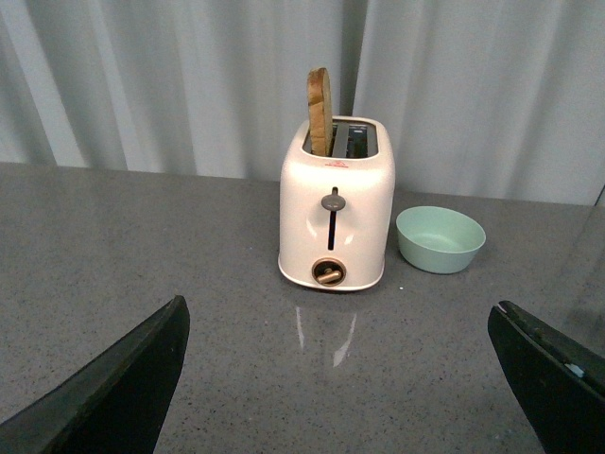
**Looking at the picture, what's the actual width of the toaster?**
It measures about 0.120 m.

